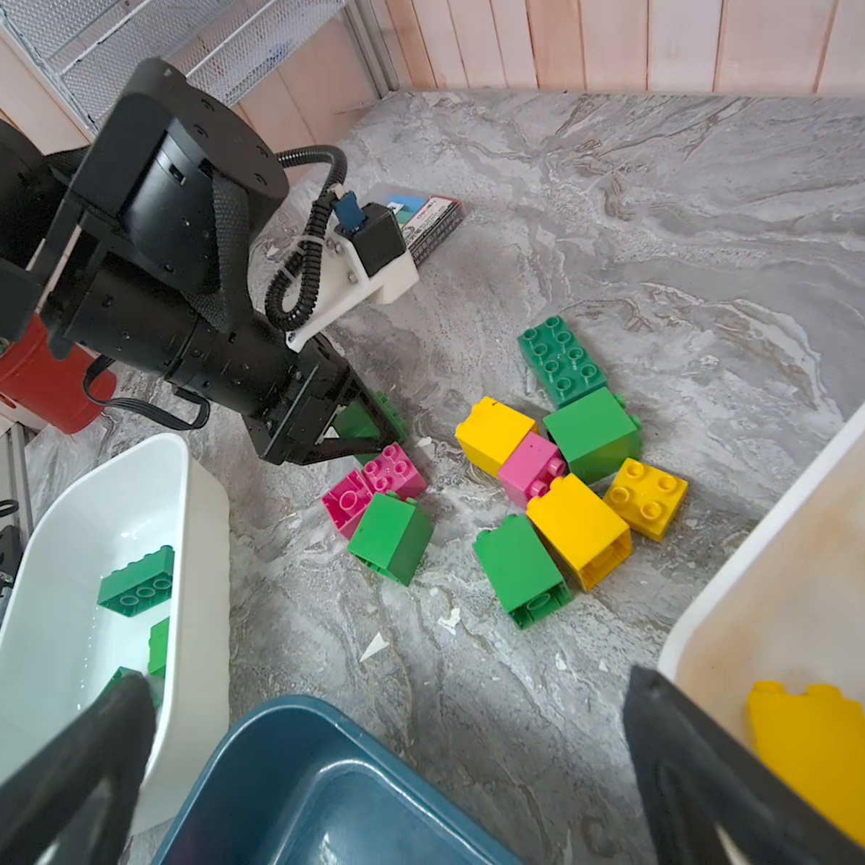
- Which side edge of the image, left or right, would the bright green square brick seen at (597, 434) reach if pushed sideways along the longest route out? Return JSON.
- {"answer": "left"}
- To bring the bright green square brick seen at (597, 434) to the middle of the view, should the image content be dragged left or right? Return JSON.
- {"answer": "left"}
